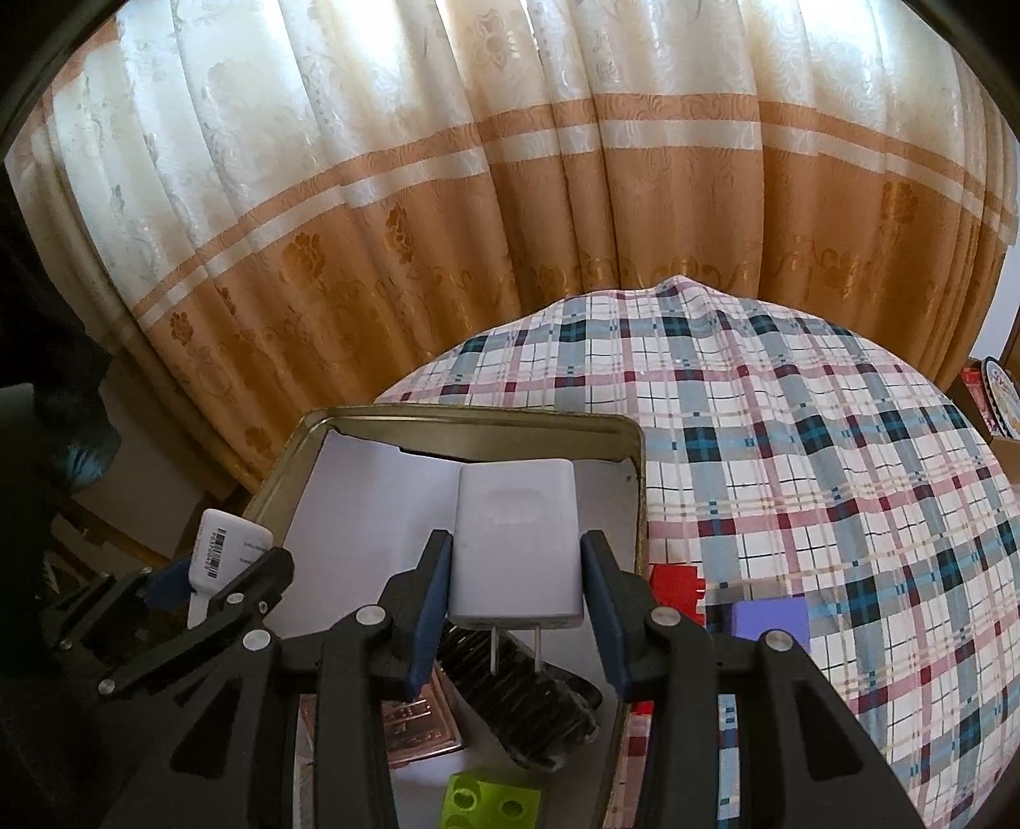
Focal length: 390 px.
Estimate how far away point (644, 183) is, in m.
0.350
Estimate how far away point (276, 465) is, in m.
0.198
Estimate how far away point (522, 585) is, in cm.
10.0
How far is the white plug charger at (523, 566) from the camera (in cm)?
10.9
